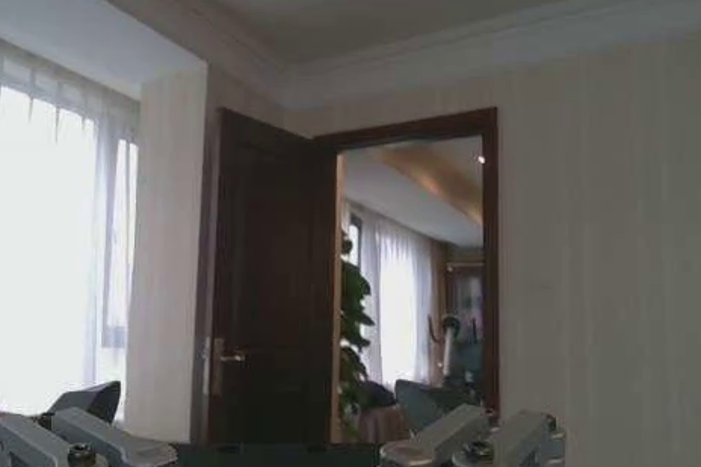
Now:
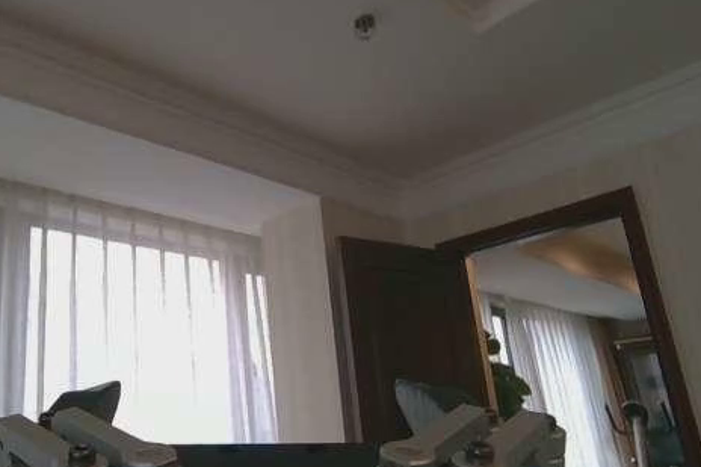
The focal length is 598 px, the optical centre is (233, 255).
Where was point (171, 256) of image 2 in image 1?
[41, 105]
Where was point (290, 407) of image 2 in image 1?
[146, 277]
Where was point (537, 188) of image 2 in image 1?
[415, 97]
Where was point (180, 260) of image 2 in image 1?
[50, 113]
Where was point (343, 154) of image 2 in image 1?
[238, 28]
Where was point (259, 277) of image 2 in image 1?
[133, 145]
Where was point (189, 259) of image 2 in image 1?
[61, 112]
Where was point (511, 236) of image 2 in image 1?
[383, 141]
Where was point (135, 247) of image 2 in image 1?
[0, 87]
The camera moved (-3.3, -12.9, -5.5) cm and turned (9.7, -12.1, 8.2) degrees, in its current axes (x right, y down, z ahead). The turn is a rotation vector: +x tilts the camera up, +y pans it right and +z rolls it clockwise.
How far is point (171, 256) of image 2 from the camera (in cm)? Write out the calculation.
In image 1: (41, 105)
Lens distortion: small
Corrected for the turn = (41, 105) rotated by (-9.7, 12.1, -8.2) degrees = (165, 232)
Shift in y = 232 - 256 = -24 px
Pixels from centre = 232 - 255 = -23 px
Depth = (focal length * move down - pixels from centre * move ahead) / shift = (598 * (-12.9) - (-23) * (-5.5)) / (-24) = (-7714.2 - 126.5) / (-24) = -7840.7 / (-24) = 326.7 cm
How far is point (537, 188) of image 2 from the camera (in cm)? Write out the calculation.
In image 1: (415, 97)
Lens distortion: small
Corrected for the turn = (415, 97) rotated by (-9.7, 12.1, -8.2) degrees = (536, 158)
Shift in y = 158 - 188 = -30 px
Pixels from centre = 158 - 255 = -97 px
Depth = (focal length * move down - pixels from centre * move ahead) / shift = (598 * (-12.9) - (-97) * (-5.5)) / (-30) = (-7714.2 - 533.5) / (-30) = -8247.7 / (-30) = 274.9 cm
